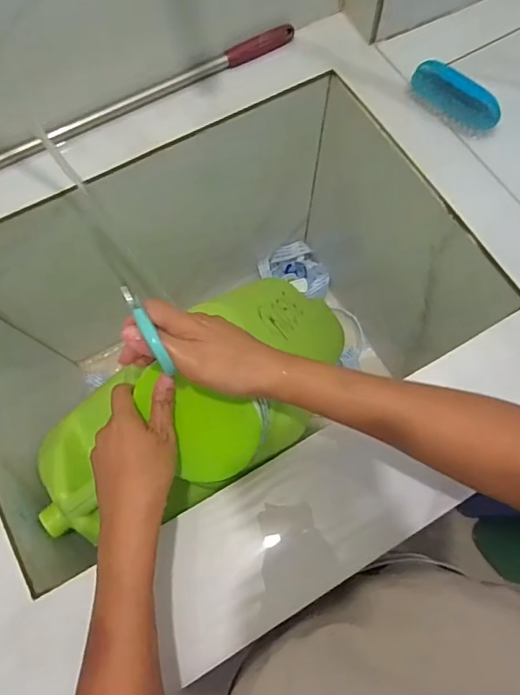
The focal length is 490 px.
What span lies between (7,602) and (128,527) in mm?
191

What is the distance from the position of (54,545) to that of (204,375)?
0.311 metres

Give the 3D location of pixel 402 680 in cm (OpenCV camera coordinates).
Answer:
(7.3, 17.1, 24.9)

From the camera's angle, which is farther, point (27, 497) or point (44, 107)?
point (44, 107)

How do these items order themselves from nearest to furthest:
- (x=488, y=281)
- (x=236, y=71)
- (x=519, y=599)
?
(x=519, y=599) < (x=488, y=281) < (x=236, y=71)

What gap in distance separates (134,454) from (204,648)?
0.199m

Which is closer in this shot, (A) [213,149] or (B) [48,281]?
(B) [48,281]

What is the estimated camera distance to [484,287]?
0.594 meters

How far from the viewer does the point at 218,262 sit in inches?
37.35

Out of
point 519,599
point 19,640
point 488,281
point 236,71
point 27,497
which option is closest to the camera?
point 519,599

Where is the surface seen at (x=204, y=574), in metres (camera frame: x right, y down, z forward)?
(-0.053, 0.215, 0.460)

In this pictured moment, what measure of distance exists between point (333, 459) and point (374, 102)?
0.454 metres

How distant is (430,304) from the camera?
71.7cm

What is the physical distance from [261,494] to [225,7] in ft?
1.911

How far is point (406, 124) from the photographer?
612 millimetres

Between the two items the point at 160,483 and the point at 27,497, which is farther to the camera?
the point at 27,497

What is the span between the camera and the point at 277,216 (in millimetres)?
921

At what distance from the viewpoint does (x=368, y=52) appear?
2.144 feet

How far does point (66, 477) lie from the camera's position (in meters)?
0.503

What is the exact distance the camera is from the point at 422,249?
67.7 cm

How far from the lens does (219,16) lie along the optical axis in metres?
0.613

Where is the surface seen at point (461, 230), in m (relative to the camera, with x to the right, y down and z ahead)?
(0.241, -0.140, 0.584)

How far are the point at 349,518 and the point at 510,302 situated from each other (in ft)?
1.018
